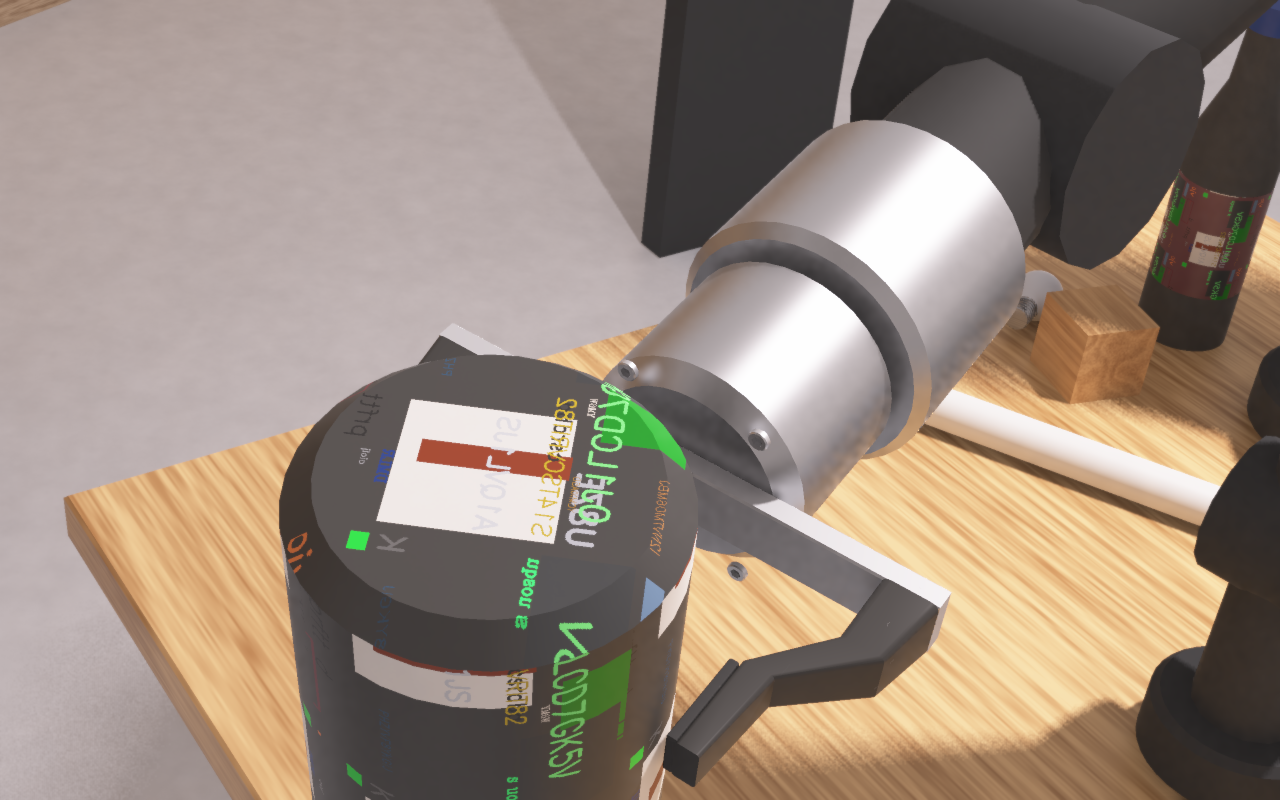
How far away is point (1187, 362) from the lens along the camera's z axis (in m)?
1.160

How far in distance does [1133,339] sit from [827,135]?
0.690 m

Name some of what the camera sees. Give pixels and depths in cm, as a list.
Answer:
- bulb (1033, 298): 116.0 cm
- cube (1094, 343): 108.4 cm

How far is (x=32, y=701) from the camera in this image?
6.537ft

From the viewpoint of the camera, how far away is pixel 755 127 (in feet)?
9.464

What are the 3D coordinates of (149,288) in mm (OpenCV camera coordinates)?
(-746, -170, 2710)

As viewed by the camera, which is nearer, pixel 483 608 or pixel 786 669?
pixel 483 608

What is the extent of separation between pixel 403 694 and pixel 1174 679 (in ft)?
2.081

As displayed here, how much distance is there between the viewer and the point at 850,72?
11.815ft

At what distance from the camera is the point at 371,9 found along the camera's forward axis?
3645 mm

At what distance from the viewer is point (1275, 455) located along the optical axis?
0.782 metres

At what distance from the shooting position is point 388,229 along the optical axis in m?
2.920

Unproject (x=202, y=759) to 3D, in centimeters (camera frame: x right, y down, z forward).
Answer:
(-47.8, 39.2, 194.5)

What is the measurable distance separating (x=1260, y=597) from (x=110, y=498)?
58.1 cm

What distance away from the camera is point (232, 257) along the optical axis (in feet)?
9.203

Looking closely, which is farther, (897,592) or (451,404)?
(897,592)

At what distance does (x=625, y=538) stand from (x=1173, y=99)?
0.258 metres

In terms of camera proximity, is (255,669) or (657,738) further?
(255,669)
